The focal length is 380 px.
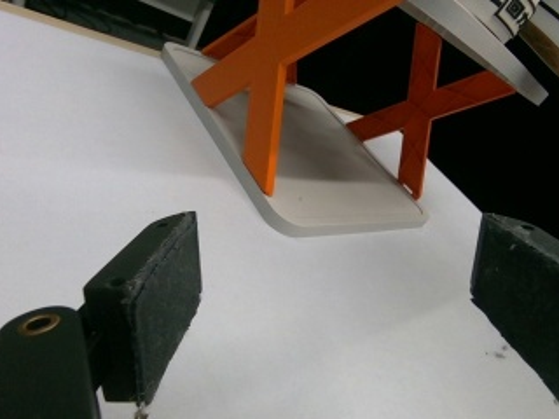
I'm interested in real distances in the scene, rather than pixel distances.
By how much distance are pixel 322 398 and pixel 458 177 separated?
4.426ft

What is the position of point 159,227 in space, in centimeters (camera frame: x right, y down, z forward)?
(-2.7, 0.4, 8.8)

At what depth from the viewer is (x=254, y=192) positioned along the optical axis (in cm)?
28.1

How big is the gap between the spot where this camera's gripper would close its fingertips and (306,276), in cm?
14.2

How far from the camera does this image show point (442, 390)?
0.23 m

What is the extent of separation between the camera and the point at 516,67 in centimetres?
26.2

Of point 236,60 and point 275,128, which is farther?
point 236,60

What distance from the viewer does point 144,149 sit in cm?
26.3

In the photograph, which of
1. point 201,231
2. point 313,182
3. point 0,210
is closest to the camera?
point 0,210

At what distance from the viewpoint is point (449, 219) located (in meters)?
0.48

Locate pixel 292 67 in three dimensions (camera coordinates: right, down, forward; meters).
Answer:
(0.018, -0.190, 0.505)

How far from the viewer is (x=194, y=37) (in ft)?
6.66

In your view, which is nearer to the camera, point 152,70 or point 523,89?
point 523,89

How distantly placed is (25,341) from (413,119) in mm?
444

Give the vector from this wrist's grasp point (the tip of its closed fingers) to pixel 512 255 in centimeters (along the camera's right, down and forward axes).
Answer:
(3.8, 0.3, -2.6)

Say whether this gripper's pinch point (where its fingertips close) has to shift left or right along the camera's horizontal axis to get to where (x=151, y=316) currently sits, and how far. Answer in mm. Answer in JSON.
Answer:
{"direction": "left", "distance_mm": 40}

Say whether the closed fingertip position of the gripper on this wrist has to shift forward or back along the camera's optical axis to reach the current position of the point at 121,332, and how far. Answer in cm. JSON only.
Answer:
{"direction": "back", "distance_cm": 4.7}

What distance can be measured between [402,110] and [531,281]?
1.315ft

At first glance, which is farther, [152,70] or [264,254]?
[152,70]

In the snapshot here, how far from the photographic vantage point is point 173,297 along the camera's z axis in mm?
82

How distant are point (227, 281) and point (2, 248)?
102 millimetres

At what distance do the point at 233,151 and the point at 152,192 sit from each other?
0.09 m

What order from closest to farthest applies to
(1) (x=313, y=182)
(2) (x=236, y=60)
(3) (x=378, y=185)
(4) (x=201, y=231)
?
1. (4) (x=201, y=231)
2. (2) (x=236, y=60)
3. (1) (x=313, y=182)
4. (3) (x=378, y=185)

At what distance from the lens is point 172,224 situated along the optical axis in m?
0.09

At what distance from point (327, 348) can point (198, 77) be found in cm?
25.0

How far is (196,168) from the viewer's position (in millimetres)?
278

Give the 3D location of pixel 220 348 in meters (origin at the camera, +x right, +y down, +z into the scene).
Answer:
(-0.027, 0.065, 0.180)
